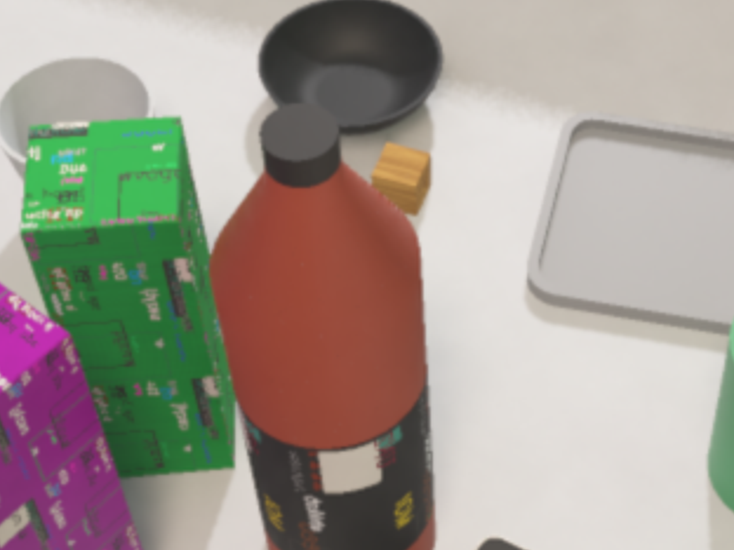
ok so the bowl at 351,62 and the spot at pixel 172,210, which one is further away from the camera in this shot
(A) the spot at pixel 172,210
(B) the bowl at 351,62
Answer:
(B)
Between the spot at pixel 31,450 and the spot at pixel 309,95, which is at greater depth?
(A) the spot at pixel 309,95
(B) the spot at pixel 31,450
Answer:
(A)
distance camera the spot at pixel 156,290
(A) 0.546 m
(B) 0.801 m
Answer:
(B)
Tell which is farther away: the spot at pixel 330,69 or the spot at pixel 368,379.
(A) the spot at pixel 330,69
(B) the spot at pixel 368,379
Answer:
(A)
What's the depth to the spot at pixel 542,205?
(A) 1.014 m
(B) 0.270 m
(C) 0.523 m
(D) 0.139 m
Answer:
(A)
